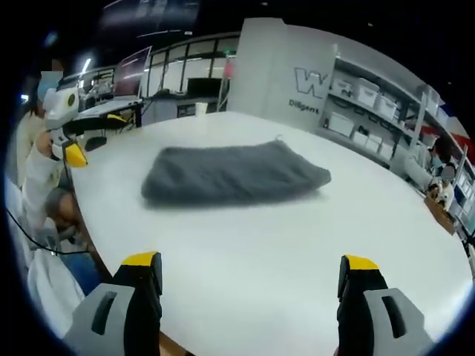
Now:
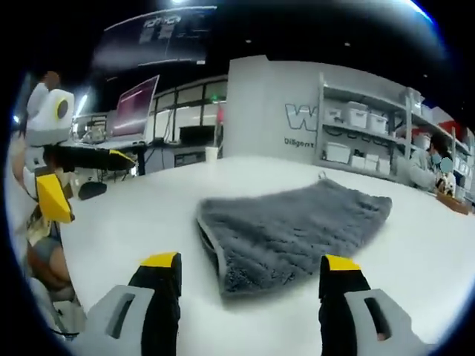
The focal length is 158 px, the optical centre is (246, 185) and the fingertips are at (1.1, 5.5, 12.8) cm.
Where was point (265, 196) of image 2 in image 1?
[213, 148]
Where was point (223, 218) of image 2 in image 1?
[168, 161]
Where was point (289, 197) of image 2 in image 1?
[234, 152]
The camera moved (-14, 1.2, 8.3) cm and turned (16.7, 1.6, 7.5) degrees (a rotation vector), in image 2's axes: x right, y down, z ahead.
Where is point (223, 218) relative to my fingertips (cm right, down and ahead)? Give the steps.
Match in image 1: (168, 161)
Lens distortion: too large to triangulate
Depth ≈ 20.7 cm
Right of the camera ≈ -3.1 cm
Down from the camera ≈ 4.5 cm
From the fingertips = (right, down, depth) - fingertips = (-3.1, 4.5, 20.7) - (1.1, 5.5, 12.8) = (-4.2, -1.0, 7.9) cm
Between the fingers? no
